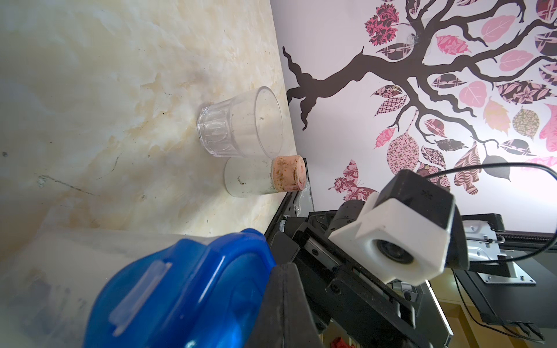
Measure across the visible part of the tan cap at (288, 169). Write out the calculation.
Real size ~ 4.6 cm
Edge pixels: (288, 156), (289, 191)
Size in the image = sqrt((289 - 288)**2 + (191 - 156)**2) = 35 px
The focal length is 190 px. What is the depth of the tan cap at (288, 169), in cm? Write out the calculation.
Depth = focal length * real size / size in the image = 190 * 4.6 / 35 = 25.0 cm
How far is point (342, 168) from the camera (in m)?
0.72
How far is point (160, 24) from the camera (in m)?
0.21
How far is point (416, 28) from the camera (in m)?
0.51
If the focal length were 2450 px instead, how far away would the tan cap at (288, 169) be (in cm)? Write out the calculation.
Depth = focal length * real size / size in the image = 2450 * 4.6 / 35 = 322.0 cm
